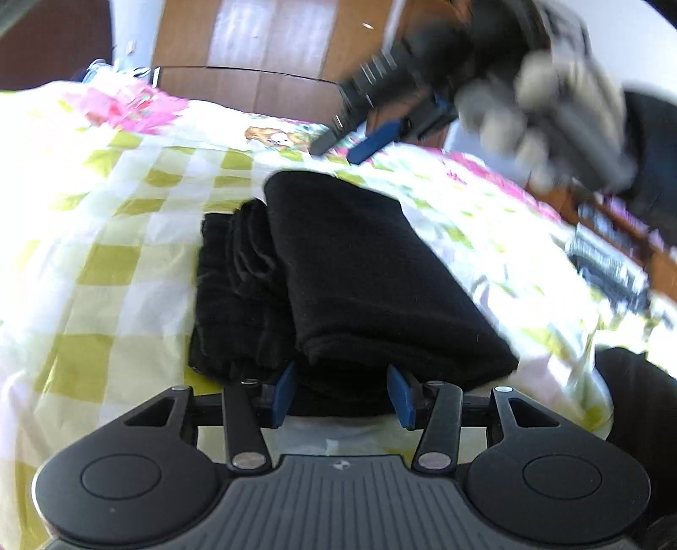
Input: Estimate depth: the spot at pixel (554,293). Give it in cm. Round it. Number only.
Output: 41
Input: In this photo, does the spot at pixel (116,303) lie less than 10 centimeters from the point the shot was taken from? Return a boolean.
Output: false
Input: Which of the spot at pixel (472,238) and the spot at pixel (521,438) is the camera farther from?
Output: spot at pixel (472,238)
